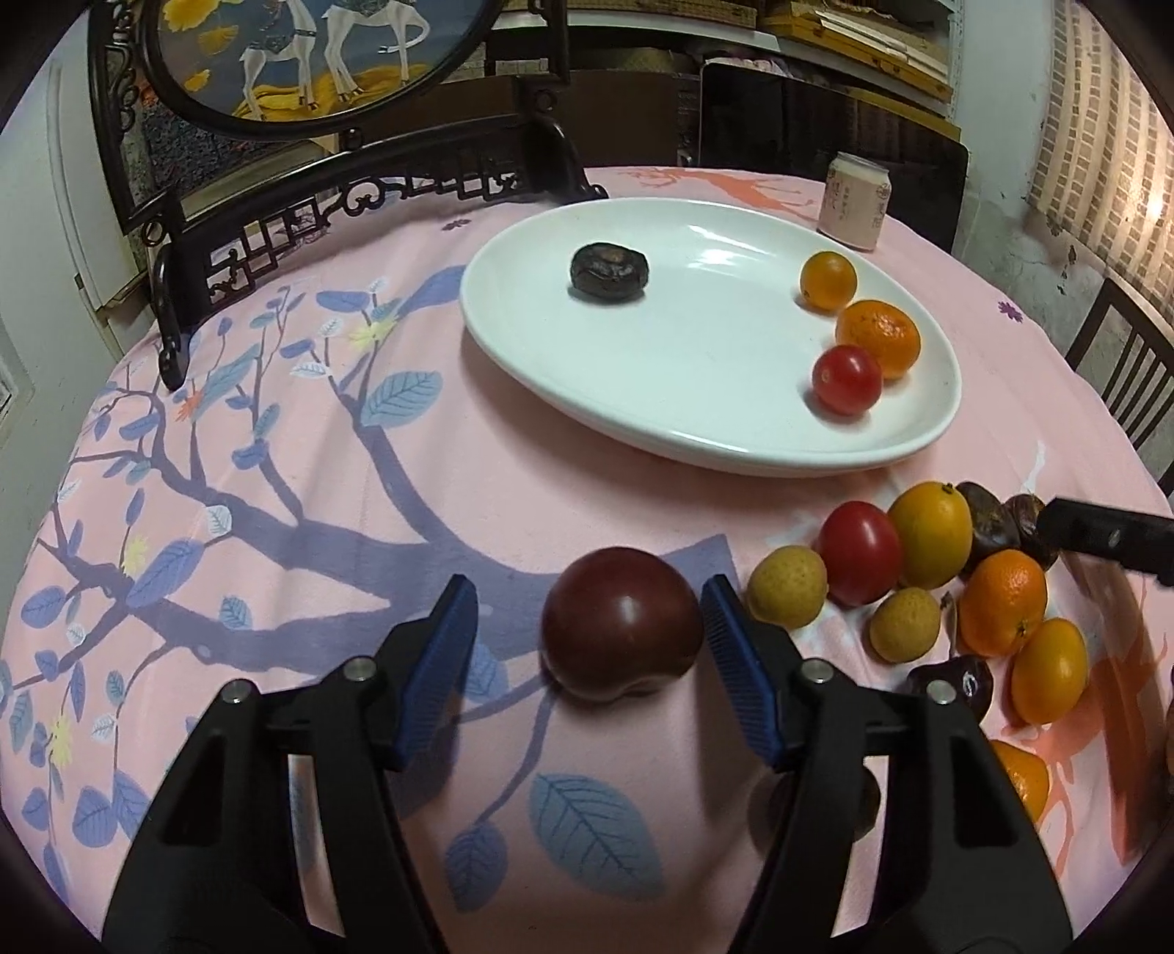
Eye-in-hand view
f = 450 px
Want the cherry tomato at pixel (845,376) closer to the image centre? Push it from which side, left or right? right
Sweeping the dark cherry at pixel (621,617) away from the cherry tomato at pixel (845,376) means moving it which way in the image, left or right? left
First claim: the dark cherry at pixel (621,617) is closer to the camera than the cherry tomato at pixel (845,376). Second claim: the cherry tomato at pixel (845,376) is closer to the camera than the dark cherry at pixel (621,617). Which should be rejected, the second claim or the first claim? the second claim
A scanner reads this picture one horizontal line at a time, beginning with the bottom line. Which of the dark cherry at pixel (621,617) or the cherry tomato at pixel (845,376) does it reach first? the dark cherry
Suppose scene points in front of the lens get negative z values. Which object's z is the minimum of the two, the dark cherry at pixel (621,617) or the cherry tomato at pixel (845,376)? the cherry tomato
